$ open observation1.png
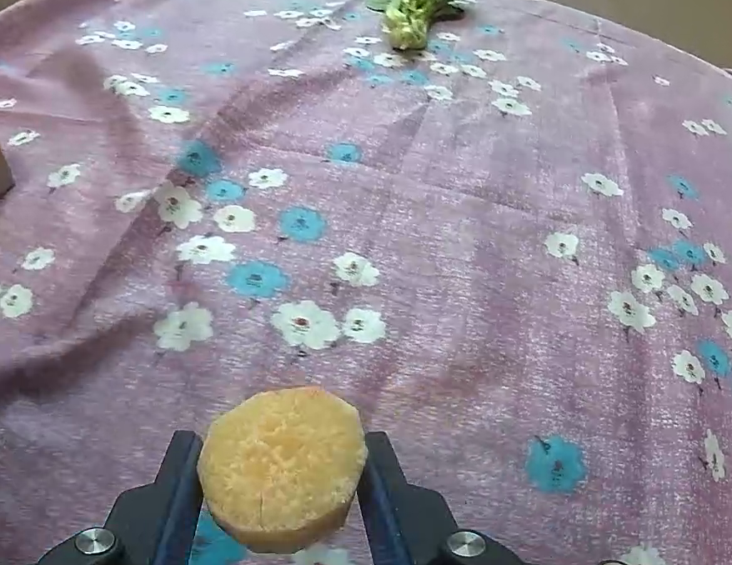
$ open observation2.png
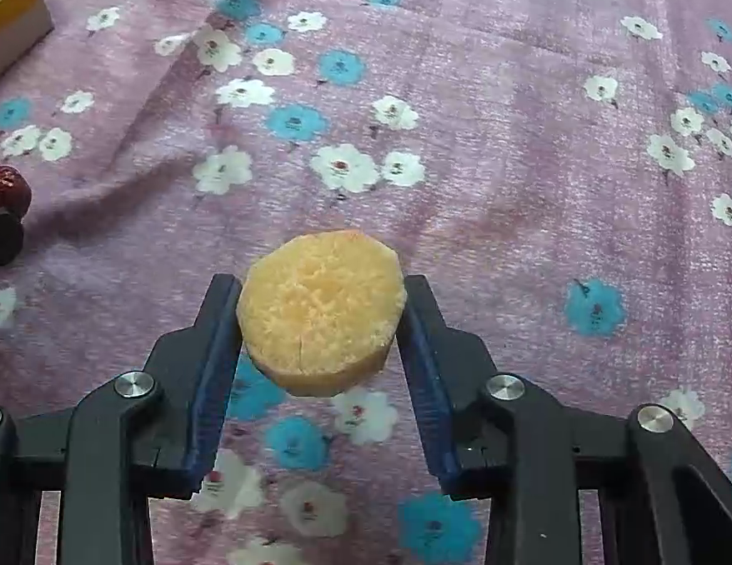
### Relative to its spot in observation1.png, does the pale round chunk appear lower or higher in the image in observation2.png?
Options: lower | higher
higher

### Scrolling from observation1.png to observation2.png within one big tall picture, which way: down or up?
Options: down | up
down

